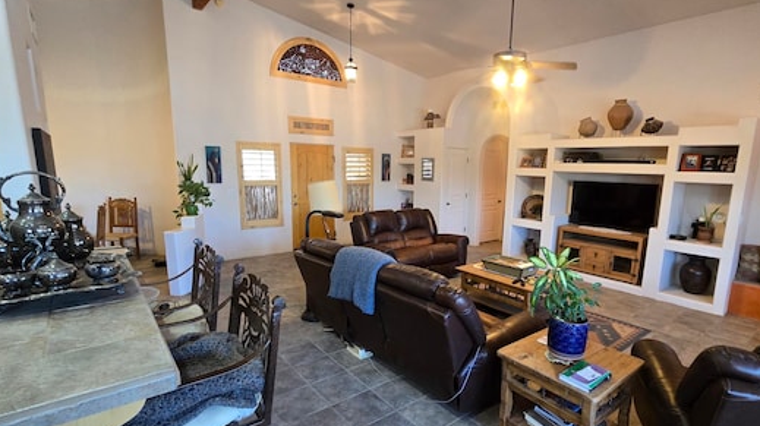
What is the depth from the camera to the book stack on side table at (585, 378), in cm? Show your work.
Edge pixels: (558, 377), (611, 373)
Physical size across the view ≈ 24.4 cm
Apparent size = √((611 − 558)² + (377 − 373)²) = 53 px
Focal length ≈ 390 px
Distance from the camera = focal length × physical size ÷ apparent size = 390 × 24.4 ÷ 53 = 179.5 cm
